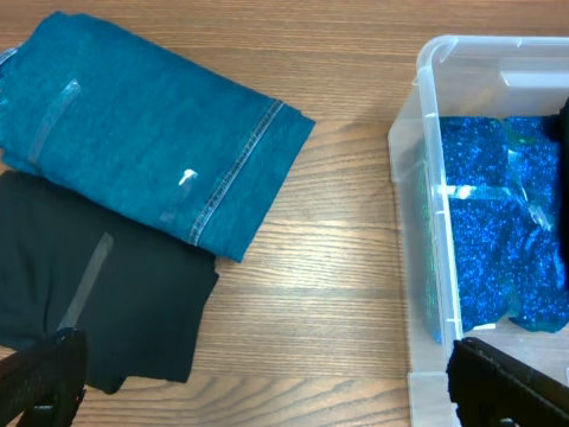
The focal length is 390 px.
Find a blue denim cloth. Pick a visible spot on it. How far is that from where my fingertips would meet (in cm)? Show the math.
Where the fingertips would meet: pixel (268, 350), depth ≈ 9.5 cm
Blue denim cloth: pixel (119, 120), depth ≈ 38.0 cm
Ahead = object depth - fingertip depth = 38.0 - 9.5 = 28.5 cm
Right of the fingertips ≈ -15.0 cm
Down from the fingertips ≈ -12.7 cm
Total distance = √(ahead² + right² + down²) = √(28.5² + (-15.0)² + (-12.7)²) = 34.6 cm
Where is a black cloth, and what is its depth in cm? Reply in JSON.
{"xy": [39, 229], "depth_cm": 37.0}
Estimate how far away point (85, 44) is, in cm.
39.0
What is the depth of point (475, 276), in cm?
36.6
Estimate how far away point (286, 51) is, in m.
0.468
